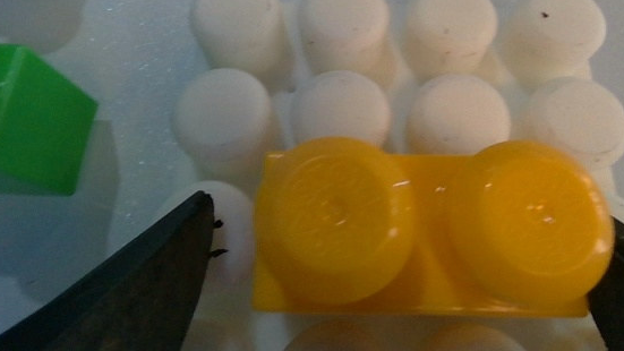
If the camera pans steadily, which direction, right or left, makes the yellow block seen at (427, 230) drop out of view soonest?
Answer: left
Suppose someone mistakenly exchanged the positions of the yellow block seen at (427, 230) and the green brick seen at (31, 121). Would the green brick seen at (31, 121) end up on the right or left of the yellow block seen at (427, 230) from this camera's view?
Answer: right
